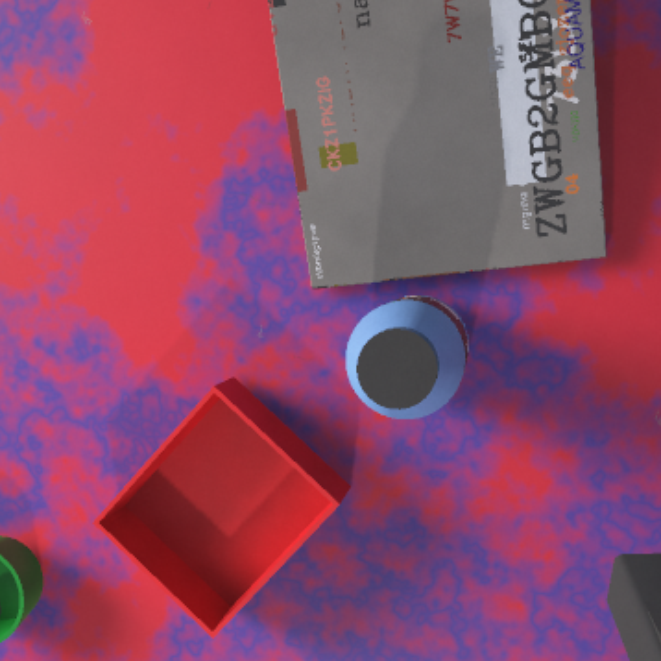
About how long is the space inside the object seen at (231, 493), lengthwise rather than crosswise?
0.085 meters.
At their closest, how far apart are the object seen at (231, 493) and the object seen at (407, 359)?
0.049 meters.
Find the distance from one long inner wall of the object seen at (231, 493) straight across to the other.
0.074 meters.
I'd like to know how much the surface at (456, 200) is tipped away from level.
13°.
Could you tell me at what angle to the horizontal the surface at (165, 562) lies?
90°.
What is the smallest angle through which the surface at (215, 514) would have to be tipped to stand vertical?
90°.
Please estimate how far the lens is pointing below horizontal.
80°.
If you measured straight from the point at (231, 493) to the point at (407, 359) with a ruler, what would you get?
0.163 meters.
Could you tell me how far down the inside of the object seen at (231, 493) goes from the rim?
0.035 meters.
